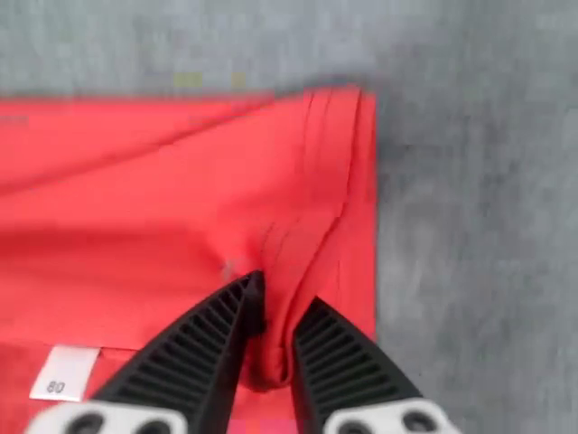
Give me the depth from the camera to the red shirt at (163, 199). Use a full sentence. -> The depth of the red shirt at (163, 199) is 17.2 centimetres.
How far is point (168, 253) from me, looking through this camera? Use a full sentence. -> The distance from the camera to point (168, 253) is 17.4 centimetres.
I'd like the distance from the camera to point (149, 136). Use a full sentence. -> Point (149, 136) has a depth from the camera of 17.4 centimetres.
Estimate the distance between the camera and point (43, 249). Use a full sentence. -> Relative to the camera, point (43, 249) sits at a depth of 17.5 centimetres.
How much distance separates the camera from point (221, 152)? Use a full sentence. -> Point (221, 152) appears at a camera distance of 17.0 centimetres.
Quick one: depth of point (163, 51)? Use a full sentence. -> The camera's distance to point (163, 51) comes out to 18.1 centimetres.
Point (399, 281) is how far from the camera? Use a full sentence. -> Seen from the camera, point (399, 281) lies at a depth of 19.3 centimetres.
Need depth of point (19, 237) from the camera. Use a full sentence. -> The range from the camera to point (19, 237) is 17.3 centimetres.
